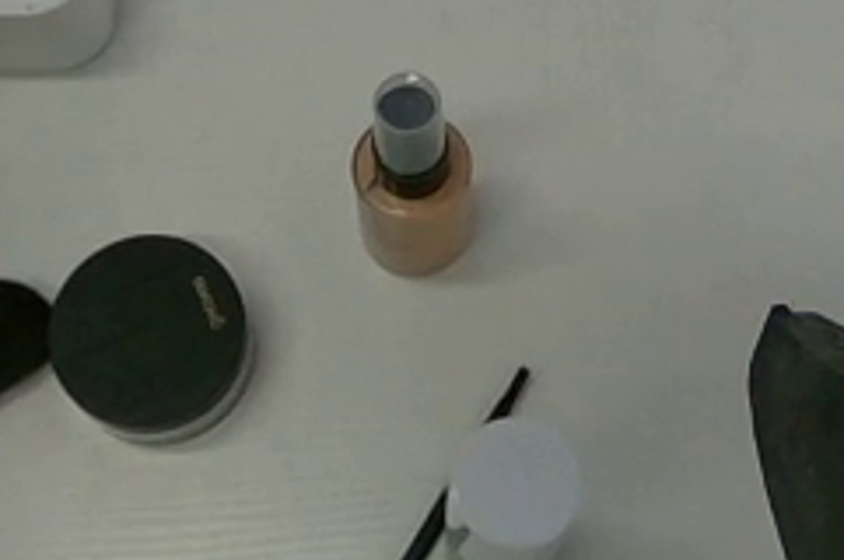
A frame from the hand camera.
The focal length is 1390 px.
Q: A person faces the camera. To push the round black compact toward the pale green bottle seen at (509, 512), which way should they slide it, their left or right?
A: left
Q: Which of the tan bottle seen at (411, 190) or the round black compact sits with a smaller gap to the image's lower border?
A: the round black compact
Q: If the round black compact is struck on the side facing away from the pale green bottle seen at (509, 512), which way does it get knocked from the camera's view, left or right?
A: right
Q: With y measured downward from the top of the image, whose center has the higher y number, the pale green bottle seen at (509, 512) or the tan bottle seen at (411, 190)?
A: the pale green bottle
